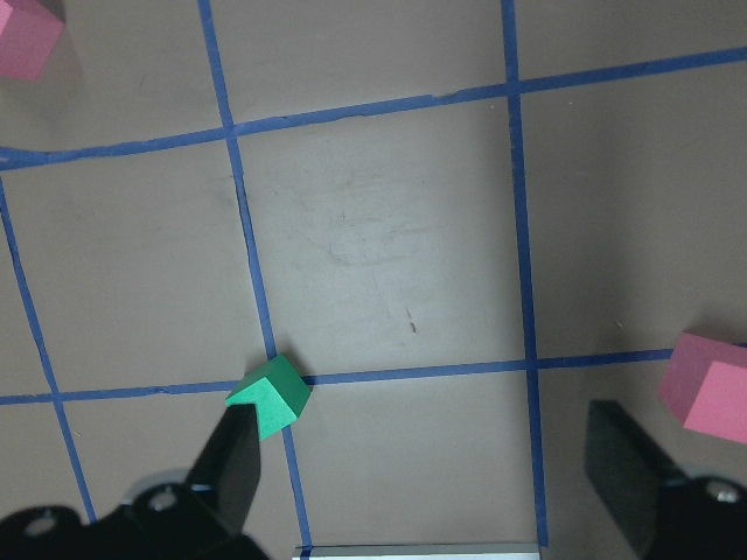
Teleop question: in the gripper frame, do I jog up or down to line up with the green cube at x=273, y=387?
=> down
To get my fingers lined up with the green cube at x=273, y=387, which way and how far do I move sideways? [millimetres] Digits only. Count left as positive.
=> 111
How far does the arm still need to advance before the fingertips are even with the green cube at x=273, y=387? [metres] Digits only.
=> 0.290
